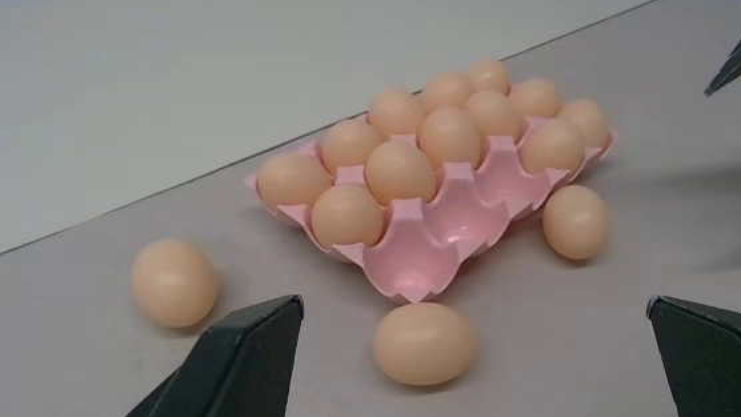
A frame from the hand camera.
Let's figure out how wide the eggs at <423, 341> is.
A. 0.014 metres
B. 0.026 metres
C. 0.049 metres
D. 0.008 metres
C. 0.049 metres
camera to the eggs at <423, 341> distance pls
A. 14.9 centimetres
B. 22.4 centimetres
B. 22.4 centimetres
